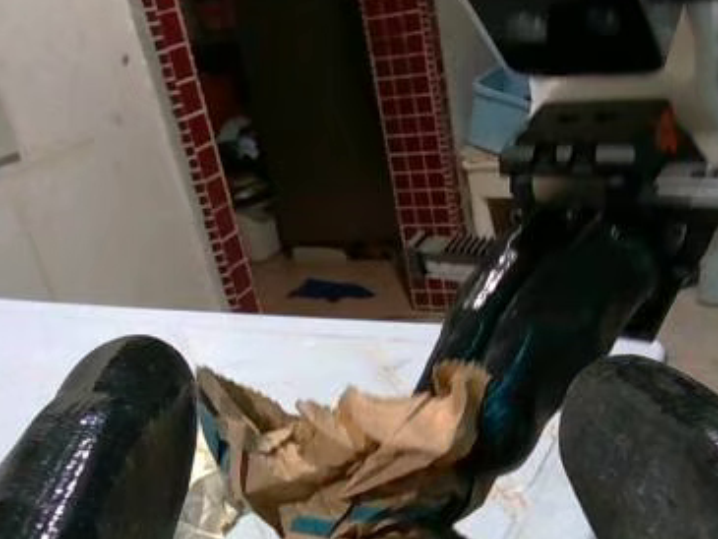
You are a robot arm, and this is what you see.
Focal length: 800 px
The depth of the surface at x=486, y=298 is 189mm.
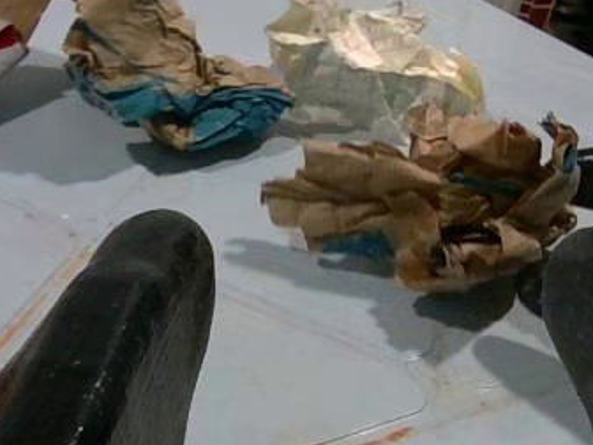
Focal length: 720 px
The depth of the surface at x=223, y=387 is 183mm.
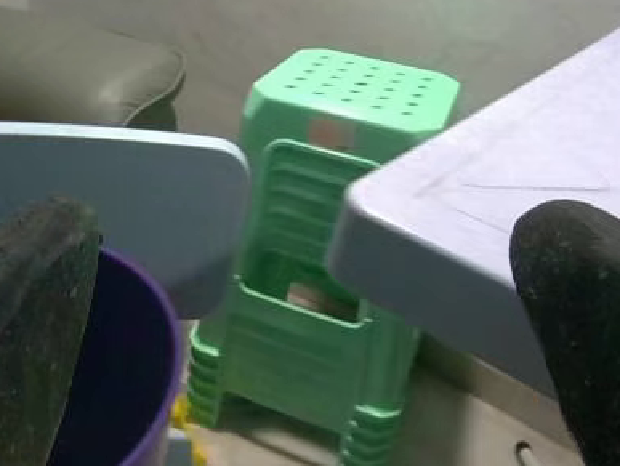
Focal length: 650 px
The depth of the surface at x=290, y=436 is 1125mm.
